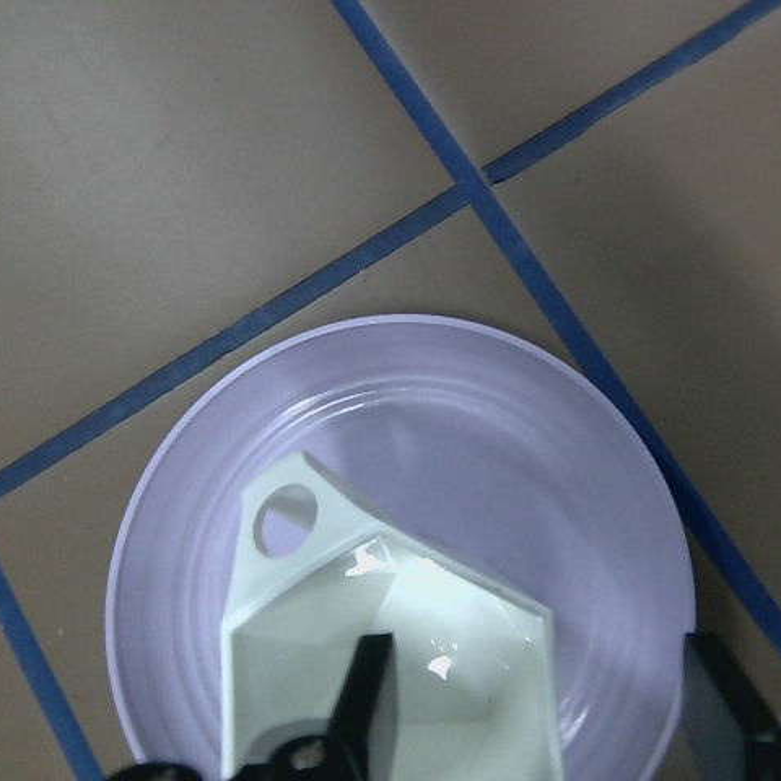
Question: Gripper needs to go left or right to reach the plate at (485, 446)? Reply in plain English.
Answer: Pretty sure it's left.

Question: How much distance separates the camera from the plate at (485, 446)? A rough figure will do. Reply in plain English.
Answer: 28 cm from the camera.

